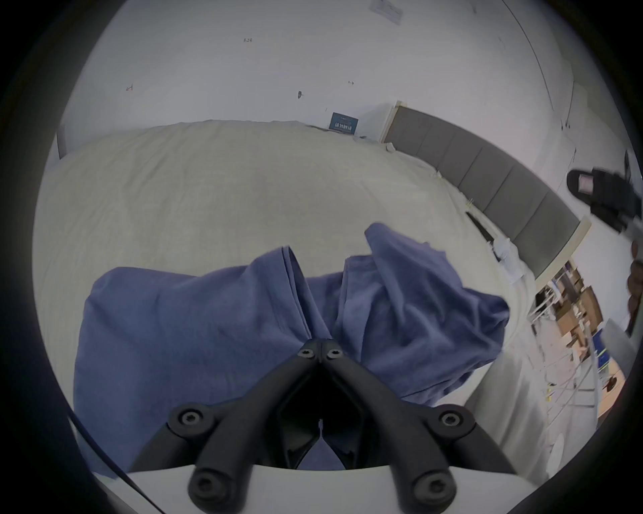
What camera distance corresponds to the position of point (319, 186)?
338 mm

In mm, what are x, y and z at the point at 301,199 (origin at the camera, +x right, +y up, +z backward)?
(-33, 93, -293)

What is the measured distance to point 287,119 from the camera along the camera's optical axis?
0.870 meters

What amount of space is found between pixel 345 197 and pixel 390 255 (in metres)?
0.196

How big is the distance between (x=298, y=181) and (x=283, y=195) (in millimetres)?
62

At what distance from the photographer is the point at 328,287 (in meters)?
0.180

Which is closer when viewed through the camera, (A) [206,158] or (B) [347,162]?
(A) [206,158]

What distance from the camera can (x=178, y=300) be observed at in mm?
124

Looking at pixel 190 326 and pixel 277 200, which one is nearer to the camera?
pixel 190 326

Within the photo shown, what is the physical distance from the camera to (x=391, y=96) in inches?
35.11

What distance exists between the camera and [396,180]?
50.0 cm

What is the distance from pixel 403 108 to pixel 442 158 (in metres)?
0.474

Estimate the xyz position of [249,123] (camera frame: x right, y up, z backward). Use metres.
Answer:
(-0.318, 0.593, -0.665)

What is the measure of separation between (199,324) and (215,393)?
0.053 metres

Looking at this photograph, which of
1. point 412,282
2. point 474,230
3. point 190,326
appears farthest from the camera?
point 474,230

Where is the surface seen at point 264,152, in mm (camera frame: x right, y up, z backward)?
(-138, 251, -396)

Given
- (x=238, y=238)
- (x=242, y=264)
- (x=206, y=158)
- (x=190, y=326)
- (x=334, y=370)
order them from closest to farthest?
(x=334, y=370) < (x=190, y=326) < (x=242, y=264) < (x=238, y=238) < (x=206, y=158)

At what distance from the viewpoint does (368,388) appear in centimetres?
6.1

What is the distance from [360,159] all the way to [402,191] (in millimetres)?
197

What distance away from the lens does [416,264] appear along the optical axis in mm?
164

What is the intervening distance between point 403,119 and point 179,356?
130.6cm

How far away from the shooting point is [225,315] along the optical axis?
128mm

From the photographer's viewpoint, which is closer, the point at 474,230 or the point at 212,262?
the point at 212,262
